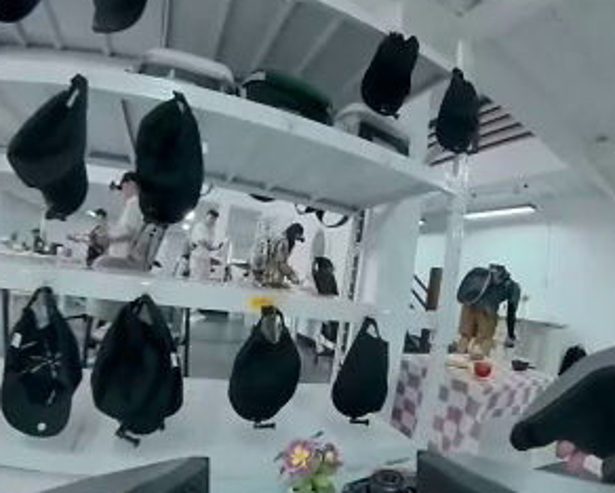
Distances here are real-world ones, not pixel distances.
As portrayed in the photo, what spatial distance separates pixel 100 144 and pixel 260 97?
55.1 cm

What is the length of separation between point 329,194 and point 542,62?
6.937 ft

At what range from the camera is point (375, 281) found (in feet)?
4.518

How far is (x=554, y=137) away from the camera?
2.382 meters

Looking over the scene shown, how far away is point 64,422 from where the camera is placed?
1.505 ft

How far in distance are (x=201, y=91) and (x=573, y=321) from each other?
4.581 meters

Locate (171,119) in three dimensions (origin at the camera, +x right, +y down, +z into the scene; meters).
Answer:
(-0.263, -0.255, 0.595)

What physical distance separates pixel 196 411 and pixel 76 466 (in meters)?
0.347

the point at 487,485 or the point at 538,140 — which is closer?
the point at 487,485

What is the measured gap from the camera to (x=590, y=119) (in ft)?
7.582

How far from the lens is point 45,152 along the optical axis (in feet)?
1.589

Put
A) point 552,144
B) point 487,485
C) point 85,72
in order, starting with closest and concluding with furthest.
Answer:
1. point 487,485
2. point 85,72
3. point 552,144

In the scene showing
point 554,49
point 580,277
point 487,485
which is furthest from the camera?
point 580,277

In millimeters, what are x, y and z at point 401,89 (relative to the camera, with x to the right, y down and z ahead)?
(259, -451, 863)

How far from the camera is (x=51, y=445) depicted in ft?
1.613

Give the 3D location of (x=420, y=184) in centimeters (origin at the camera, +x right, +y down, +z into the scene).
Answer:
(34.5, -19.8, 96.0)

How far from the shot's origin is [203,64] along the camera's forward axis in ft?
2.872

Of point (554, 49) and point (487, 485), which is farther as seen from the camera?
point (554, 49)

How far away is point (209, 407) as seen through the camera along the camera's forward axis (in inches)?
31.94

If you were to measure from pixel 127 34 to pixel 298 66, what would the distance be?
2.107 ft

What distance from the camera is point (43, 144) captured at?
1.586 feet

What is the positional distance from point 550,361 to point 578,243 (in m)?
1.593

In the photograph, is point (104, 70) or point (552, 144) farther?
point (552, 144)
